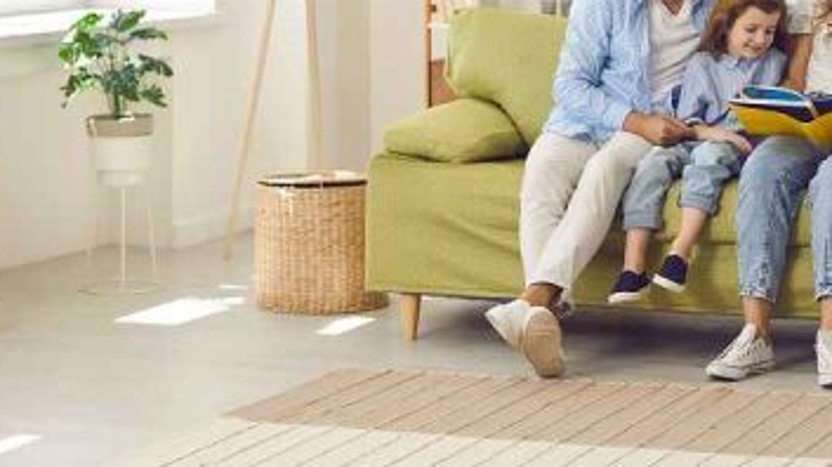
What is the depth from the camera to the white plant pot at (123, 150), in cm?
643.0
